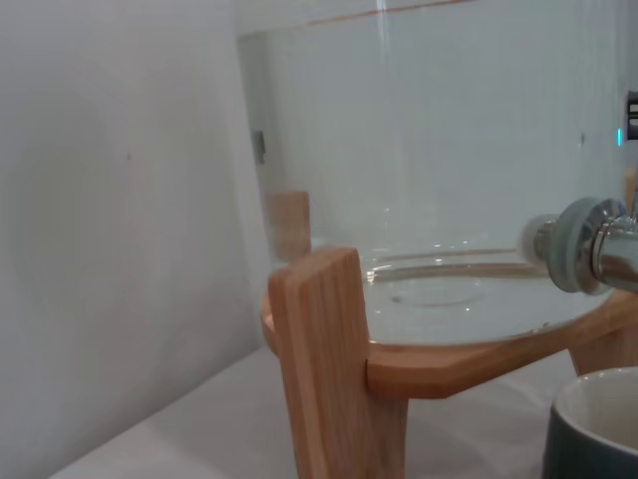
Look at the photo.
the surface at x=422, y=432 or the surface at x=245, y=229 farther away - the surface at x=245, y=229
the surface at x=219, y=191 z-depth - 440 millimetres
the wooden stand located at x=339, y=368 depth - 200 millimetres
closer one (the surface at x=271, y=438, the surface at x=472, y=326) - the surface at x=472, y=326
